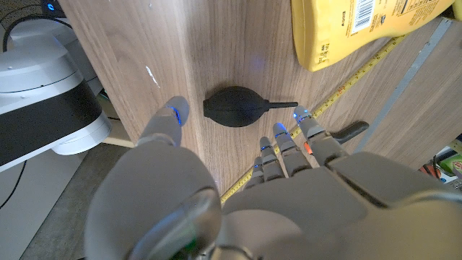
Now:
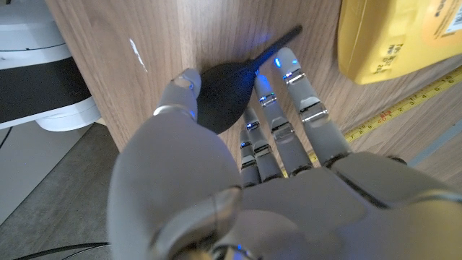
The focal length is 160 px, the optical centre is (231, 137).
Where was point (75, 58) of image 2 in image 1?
[105, 86]
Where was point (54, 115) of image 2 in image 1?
[68, 141]
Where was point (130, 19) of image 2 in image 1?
[145, 52]
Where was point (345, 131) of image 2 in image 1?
[316, 107]
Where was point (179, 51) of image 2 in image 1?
[182, 69]
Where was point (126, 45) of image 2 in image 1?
[143, 70]
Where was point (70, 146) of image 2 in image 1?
[73, 171]
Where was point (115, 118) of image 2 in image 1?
[136, 129]
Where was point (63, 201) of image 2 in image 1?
[76, 224]
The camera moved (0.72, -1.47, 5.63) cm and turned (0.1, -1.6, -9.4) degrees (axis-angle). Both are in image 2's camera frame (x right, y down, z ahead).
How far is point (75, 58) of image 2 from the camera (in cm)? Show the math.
In image 1: (105, 86)
Lens distortion: small, but non-square pixels can throw off triangulation
Estimated depth ≈ 15.9 cm
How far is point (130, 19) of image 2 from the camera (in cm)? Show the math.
In image 1: (145, 52)
Lens distortion: small, but non-square pixels can throw off triangulation
Estimated depth ≈ 13.9 cm
